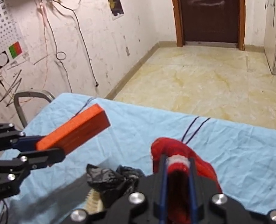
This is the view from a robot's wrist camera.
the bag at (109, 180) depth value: 16 centimetres
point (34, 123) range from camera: 35 centimetres
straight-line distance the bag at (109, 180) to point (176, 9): 242 centimetres
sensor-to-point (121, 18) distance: 169 centimetres
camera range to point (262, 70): 160 centimetres
